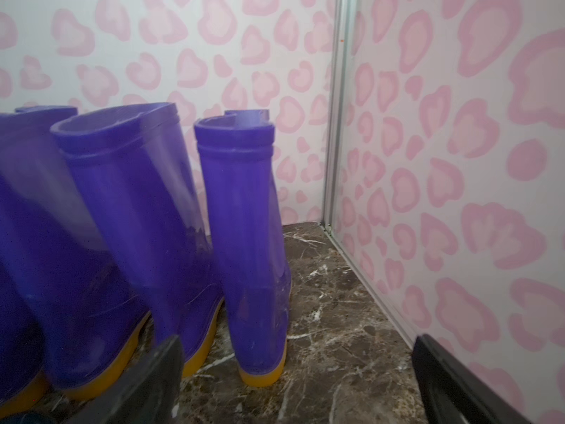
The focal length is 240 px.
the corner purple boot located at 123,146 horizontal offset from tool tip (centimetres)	left: 11.4
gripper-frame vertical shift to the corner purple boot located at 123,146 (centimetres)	up: 5.5
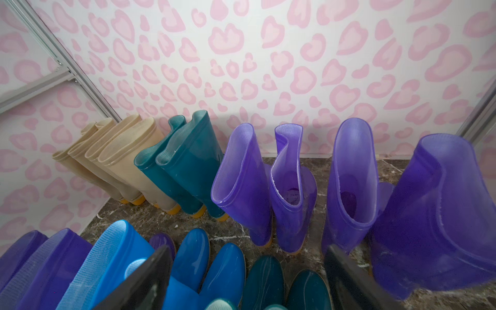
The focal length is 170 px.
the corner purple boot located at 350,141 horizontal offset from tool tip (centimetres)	right: 16.9
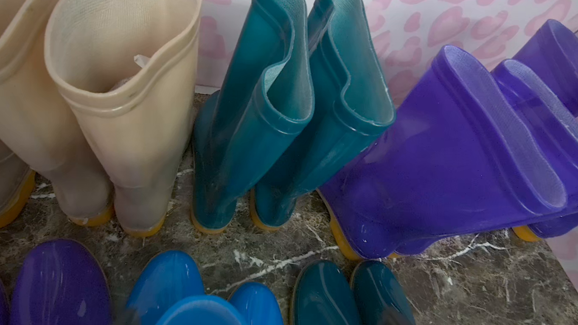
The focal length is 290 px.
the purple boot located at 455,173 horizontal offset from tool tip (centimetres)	right: 18.7
